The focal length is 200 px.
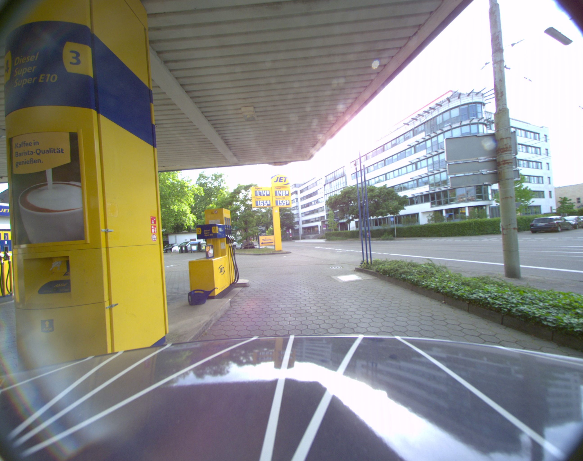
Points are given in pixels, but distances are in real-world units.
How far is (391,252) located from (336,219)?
1717 inches

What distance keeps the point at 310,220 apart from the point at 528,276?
70771 mm

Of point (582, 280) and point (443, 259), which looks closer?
point (582, 280)

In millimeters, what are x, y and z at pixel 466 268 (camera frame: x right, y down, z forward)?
(7444, 1525, 8788)

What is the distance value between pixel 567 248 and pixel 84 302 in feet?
65.0

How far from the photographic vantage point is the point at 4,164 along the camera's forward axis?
1739 mm

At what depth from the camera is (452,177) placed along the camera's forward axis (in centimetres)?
631

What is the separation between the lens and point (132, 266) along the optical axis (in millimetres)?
2326

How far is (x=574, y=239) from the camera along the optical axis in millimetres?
15266

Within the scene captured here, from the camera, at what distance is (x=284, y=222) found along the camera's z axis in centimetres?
6365

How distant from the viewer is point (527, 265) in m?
8.27

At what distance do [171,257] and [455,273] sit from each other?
2471cm

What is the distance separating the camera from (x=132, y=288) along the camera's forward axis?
230 cm

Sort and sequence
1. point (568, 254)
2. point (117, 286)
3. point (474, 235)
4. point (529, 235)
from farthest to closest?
point (474, 235) > point (529, 235) > point (568, 254) > point (117, 286)

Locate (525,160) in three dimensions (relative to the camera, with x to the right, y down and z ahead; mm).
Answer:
(46634, -14558, 41093)

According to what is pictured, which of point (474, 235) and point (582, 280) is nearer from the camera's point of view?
point (582, 280)

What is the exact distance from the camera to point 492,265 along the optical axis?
350 inches

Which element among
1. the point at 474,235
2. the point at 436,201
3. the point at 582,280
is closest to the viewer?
the point at 582,280

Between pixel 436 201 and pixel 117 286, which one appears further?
pixel 436 201

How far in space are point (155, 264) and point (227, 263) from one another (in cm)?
312

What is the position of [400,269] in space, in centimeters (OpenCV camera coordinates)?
(325, 111, 619)

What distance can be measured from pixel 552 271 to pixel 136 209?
12149 millimetres

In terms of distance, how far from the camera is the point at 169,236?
116 feet
